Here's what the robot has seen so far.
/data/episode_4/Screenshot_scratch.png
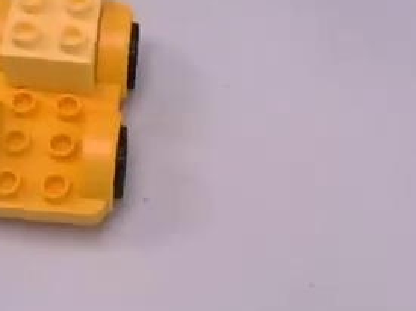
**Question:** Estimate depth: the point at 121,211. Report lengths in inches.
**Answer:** 9

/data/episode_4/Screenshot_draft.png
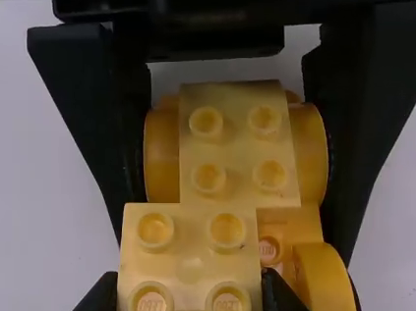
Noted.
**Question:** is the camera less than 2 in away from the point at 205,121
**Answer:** no

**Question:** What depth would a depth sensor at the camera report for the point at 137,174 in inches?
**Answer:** 4

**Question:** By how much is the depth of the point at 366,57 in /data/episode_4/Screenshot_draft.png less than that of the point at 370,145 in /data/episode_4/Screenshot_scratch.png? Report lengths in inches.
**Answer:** 6

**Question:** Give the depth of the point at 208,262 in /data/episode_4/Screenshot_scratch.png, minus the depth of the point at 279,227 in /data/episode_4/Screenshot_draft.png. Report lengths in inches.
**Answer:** 4

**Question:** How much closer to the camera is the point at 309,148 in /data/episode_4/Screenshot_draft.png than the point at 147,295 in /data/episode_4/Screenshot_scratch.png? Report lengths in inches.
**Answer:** 4

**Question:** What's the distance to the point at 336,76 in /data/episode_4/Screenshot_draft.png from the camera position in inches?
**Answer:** 4

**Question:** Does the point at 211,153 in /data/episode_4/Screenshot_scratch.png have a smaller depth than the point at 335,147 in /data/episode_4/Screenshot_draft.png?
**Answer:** no

